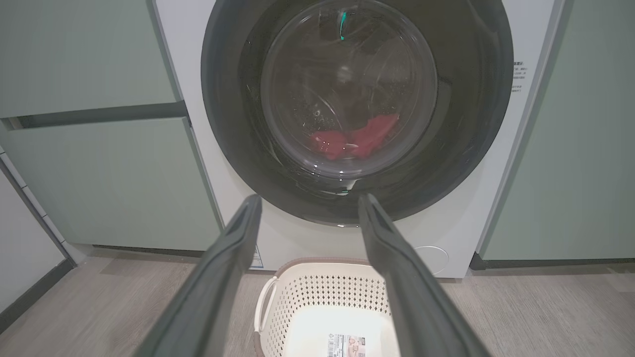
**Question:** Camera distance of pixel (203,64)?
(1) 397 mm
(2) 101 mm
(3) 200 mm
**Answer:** (1) 397 mm

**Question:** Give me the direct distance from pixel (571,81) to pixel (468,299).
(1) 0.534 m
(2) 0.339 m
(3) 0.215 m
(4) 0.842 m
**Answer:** (1) 0.534 m

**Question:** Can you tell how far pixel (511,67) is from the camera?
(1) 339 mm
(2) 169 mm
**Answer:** (1) 339 mm

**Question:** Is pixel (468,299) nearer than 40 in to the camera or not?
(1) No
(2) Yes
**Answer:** (2) Yes

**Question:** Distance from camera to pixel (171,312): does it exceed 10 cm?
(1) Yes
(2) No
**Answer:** (2) No

